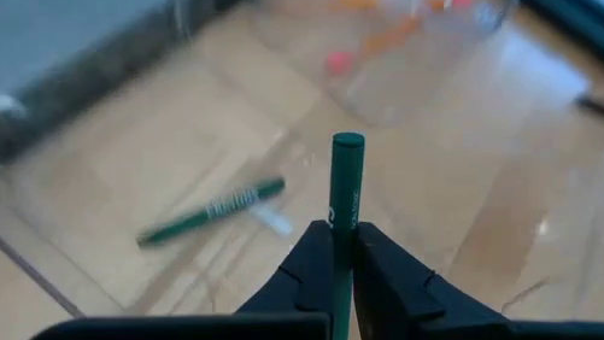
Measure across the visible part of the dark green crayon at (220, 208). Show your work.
Physical size ~ 9.1 cm
Opposite edges: (138, 244), (283, 181)
Size in the image = sqrt((283 - 138)**2 + (244 - 181)**2) = 158 px
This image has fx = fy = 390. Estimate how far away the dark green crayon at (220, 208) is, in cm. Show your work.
Depth = focal length * physical size / size in the image = 390 * 9.1 / 158 = 22.5 cm
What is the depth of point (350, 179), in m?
0.10
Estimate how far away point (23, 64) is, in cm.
21.7
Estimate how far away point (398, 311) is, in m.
0.06
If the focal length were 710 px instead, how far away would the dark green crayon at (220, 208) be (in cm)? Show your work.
Depth = focal length * physical size / size in the image = 710 * 9.1 / 158 = 40.9 cm
